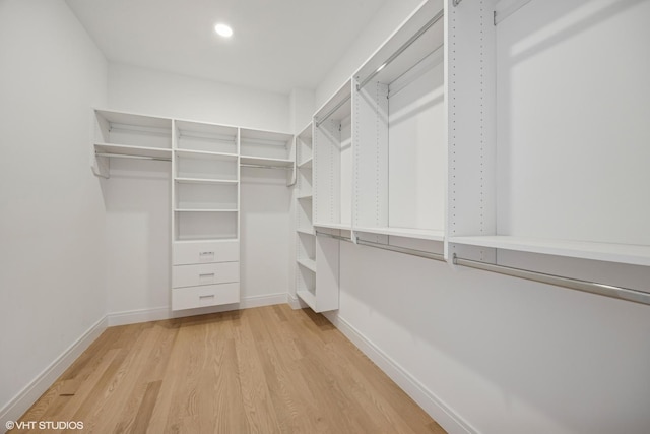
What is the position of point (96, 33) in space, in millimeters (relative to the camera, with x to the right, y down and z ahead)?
(-2014, -1624, 2240)

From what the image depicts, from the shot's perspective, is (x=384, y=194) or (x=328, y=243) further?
(x=328, y=243)

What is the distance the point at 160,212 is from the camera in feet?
9.25

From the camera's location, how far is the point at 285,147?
3.33 meters

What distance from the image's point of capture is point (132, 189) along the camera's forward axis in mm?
2715

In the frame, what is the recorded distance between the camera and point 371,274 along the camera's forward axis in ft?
6.73

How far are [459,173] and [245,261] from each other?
272 centimetres

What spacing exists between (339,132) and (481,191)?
169cm

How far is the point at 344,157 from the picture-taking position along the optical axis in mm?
2451

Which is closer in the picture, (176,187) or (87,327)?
(87,327)

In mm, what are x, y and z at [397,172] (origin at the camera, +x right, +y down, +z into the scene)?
(492, -303, 1720)

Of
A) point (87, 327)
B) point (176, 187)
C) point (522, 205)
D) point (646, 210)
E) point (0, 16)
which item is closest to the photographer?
point (646, 210)

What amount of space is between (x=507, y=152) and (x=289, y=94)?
287cm

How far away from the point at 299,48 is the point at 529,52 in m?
2.01

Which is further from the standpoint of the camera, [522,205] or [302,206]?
[302,206]

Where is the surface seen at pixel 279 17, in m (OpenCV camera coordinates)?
(-0.36, -1.60, 2.04)

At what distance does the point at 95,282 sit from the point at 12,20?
2.03 metres

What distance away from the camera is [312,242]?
307 centimetres

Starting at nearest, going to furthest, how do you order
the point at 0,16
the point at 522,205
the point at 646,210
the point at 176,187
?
the point at 646,210 < the point at 522,205 < the point at 0,16 < the point at 176,187

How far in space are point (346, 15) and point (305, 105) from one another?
1241 mm

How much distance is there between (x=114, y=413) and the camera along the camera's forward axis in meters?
1.48

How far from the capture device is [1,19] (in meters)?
1.39

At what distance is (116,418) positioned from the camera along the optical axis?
1447 millimetres
